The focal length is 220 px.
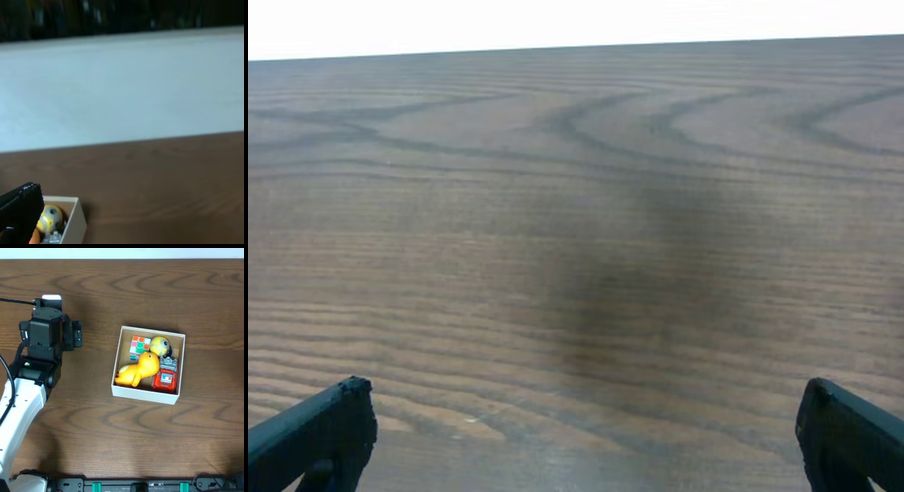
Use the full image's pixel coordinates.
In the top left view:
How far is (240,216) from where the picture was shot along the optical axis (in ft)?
1.702

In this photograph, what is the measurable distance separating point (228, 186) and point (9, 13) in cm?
80.4

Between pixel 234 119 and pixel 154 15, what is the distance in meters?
0.473

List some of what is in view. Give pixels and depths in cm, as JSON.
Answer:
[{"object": "ball", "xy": [49, 219], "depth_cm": 49.0}, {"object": "box", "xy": [76, 215], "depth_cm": 49.5}, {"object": "pale wall", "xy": [131, 88], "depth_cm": 73.1}]

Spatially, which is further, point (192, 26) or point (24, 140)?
point (24, 140)

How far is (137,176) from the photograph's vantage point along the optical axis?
680 mm

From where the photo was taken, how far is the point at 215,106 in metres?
0.763

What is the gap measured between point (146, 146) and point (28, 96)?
1.426 ft

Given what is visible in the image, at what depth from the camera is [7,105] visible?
30.30 inches

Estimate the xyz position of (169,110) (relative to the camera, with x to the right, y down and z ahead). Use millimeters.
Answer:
(170, -40, 773)

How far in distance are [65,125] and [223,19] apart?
0.633 m

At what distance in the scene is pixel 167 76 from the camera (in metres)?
0.708

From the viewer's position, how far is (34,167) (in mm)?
771

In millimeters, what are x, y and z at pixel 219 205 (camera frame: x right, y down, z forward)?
(257, 220, 553)

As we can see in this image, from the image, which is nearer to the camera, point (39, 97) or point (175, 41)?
point (175, 41)

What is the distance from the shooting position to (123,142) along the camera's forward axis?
83.8 cm

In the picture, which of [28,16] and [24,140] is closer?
[28,16]

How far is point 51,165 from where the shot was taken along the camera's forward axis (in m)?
0.771
